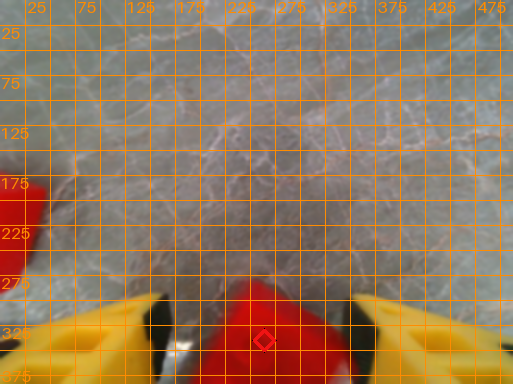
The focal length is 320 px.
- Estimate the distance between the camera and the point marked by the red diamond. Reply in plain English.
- Looking through the camera, the point marked by the red diamond is about 0.076 m away.
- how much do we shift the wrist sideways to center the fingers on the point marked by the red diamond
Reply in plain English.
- The left-right offset of the point marked by the red diamond with respect to the end effector is 0.002 m to the right.
